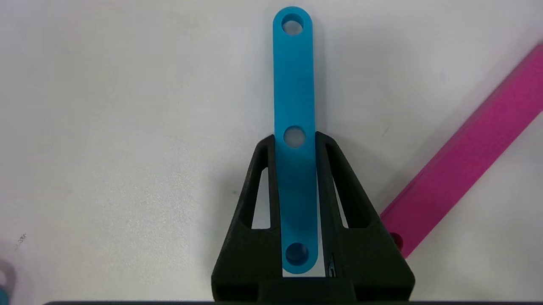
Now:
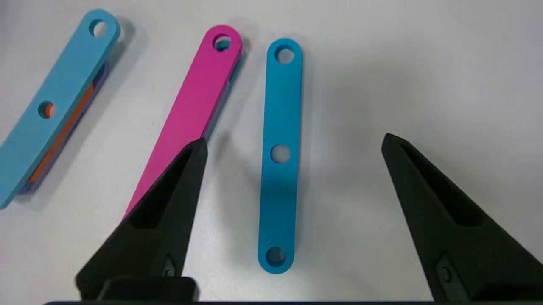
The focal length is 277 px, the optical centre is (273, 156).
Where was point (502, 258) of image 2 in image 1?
on the gripper
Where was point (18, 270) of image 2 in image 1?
out of view
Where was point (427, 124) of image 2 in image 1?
out of view
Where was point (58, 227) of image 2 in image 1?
out of view
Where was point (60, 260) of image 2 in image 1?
out of view
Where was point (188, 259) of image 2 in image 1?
out of view
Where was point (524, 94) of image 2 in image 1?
out of view
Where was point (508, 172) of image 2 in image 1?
out of view
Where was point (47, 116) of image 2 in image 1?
out of view
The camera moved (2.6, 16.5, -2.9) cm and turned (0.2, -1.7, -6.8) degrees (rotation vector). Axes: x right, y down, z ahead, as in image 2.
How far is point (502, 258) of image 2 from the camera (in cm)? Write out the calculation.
In image 1: it moves with the camera, so can't triangulate
Depth ≈ 7.0 cm
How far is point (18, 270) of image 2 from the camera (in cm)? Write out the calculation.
In image 1: out of view, so can't triangulate
Depth ≈ 14.8 cm
